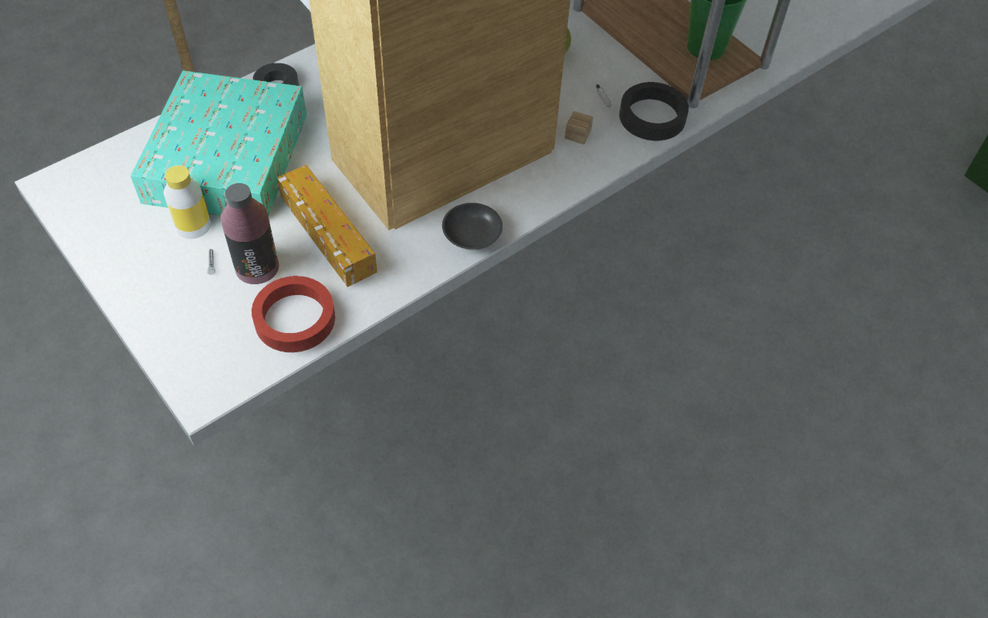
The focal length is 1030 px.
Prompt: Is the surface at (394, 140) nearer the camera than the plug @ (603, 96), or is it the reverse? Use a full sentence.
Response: Of the plug @ (603, 96) and the surface at (394, 140), the one nearer the lens is the surface at (394, 140).

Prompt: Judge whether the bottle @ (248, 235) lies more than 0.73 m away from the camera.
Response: Yes

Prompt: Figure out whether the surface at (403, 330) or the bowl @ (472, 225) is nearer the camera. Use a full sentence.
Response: Of the bowl @ (472, 225) and the surface at (403, 330), the shallower in depth is the bowl @ (472, 225).

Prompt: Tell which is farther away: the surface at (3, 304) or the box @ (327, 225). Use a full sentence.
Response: Comparing the surface at (3, 304) with the box @ (327, 225), the object at greater depth is the surface at (3, 304).

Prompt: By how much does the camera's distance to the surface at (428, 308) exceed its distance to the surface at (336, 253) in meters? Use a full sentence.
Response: Seen from the camera, the surface at (428, 308) lies further off than the surface at (336, 253) by about 0.99 m.

